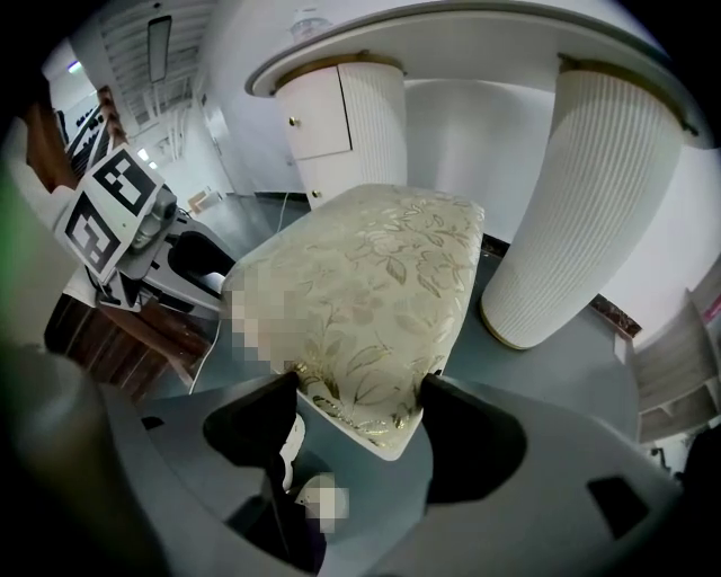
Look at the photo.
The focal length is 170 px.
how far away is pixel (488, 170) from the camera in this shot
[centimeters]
About 50.3 cm.
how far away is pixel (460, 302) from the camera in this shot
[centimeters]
About 10.2 cm.
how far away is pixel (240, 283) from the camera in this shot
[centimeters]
About 13.5 cm.
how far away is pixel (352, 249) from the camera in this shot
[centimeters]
About 13.0 cm.
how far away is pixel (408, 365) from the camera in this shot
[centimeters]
About 7.9 cm.
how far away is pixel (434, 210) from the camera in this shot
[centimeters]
About 14.9 cm.
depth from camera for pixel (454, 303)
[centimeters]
About 10.0 cm.
